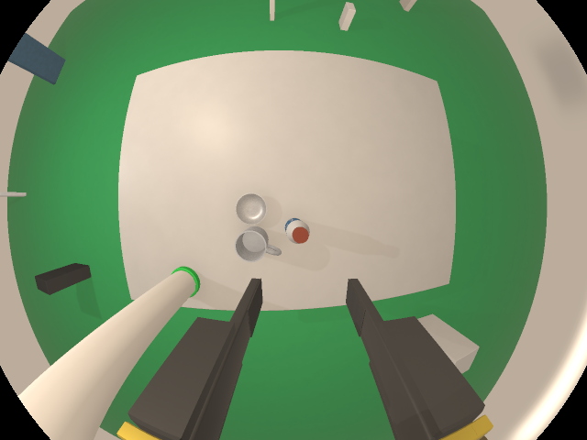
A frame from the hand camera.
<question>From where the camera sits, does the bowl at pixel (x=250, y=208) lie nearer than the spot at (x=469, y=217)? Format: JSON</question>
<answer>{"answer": true}</answer>
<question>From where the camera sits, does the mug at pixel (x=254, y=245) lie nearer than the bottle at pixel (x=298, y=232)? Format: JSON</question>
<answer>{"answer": false}</answer>
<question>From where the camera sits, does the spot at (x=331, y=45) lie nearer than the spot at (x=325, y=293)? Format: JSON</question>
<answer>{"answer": false}</answer>
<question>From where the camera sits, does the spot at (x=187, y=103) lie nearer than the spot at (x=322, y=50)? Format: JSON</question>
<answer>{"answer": true}</answer>
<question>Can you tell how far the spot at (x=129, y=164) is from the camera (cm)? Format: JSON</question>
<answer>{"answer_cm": 47.1}</answer>
